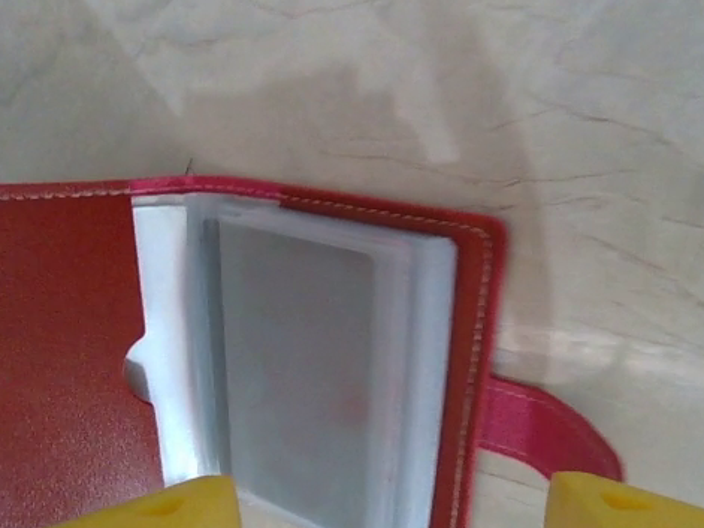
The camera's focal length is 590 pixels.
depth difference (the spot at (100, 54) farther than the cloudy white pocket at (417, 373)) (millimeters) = 24
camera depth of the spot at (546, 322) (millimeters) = 135
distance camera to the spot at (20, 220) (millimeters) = 146
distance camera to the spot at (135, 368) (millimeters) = 162
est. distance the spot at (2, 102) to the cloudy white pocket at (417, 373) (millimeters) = 154
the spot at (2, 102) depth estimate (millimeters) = 188
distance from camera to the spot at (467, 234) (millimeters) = 132
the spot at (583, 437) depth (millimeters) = 138
